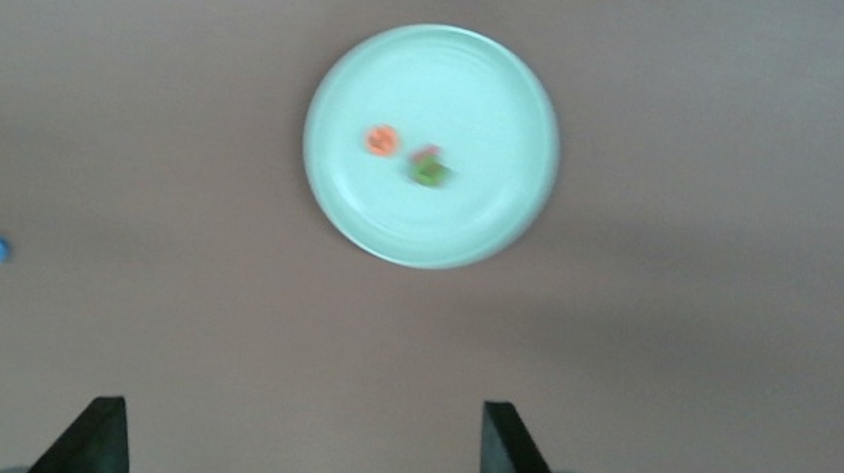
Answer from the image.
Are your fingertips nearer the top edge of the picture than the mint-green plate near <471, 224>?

no

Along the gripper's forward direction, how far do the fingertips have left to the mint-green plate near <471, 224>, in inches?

approximately 13.8 inches

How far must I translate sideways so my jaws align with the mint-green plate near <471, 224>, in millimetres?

right: 117 millimetres

